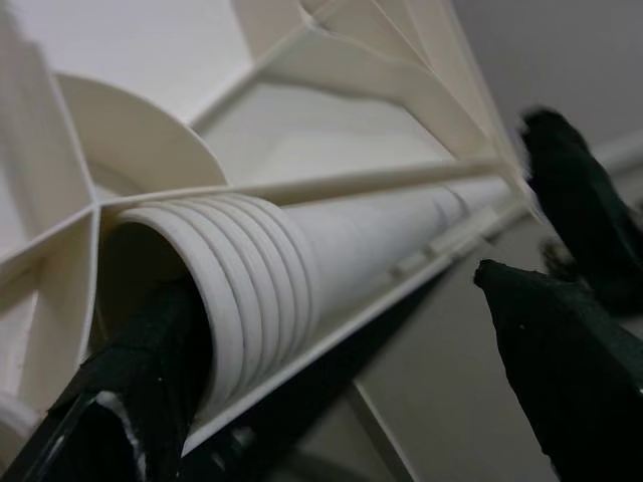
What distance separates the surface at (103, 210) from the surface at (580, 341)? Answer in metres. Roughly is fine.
Around 0.10 m.
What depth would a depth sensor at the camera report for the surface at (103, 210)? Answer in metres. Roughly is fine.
Maybe 0.09 m.
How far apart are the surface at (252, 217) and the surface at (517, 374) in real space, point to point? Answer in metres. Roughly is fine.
~0.06 m
